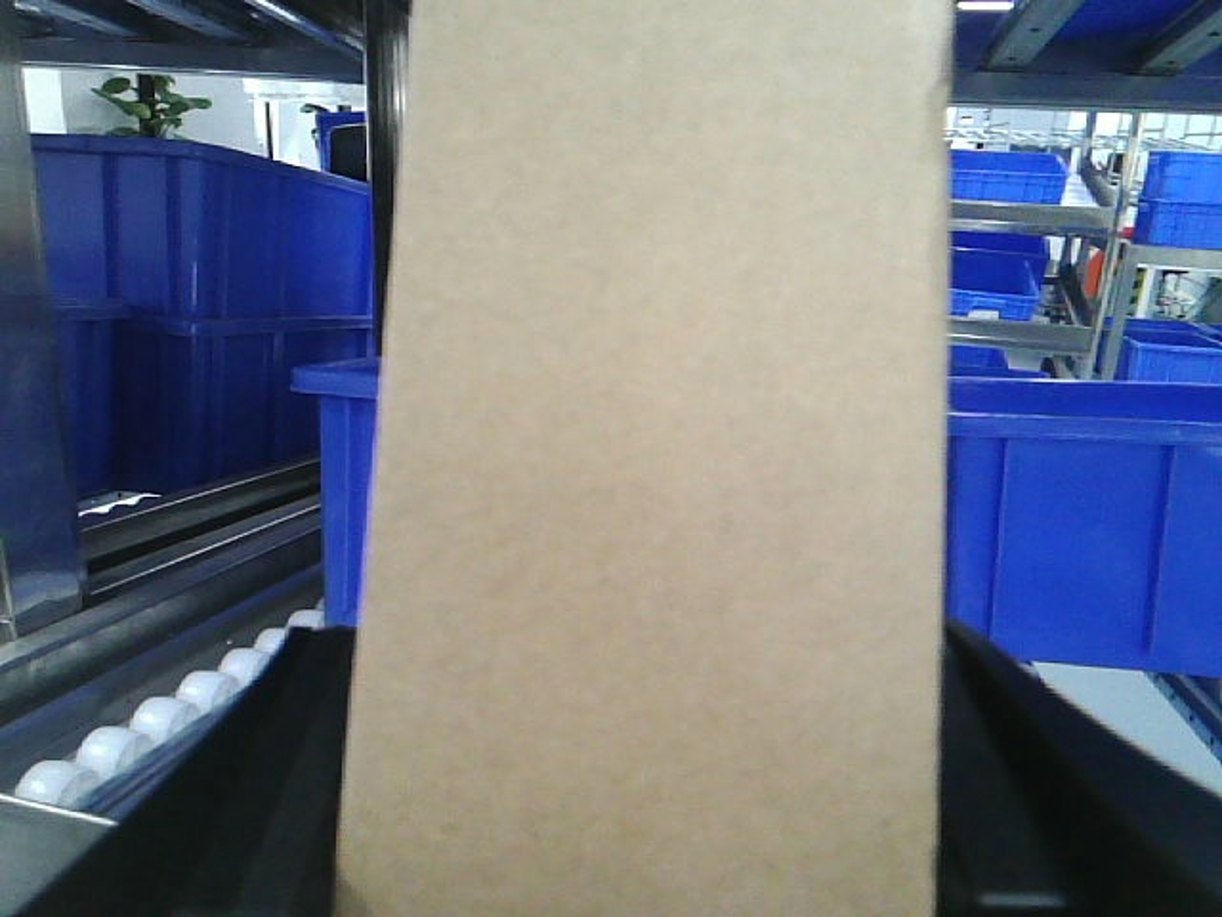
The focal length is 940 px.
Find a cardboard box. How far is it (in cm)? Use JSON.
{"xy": [648, 440], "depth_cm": 8.1}
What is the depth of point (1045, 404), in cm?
74.4
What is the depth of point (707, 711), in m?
0.080
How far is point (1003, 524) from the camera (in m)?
0.595
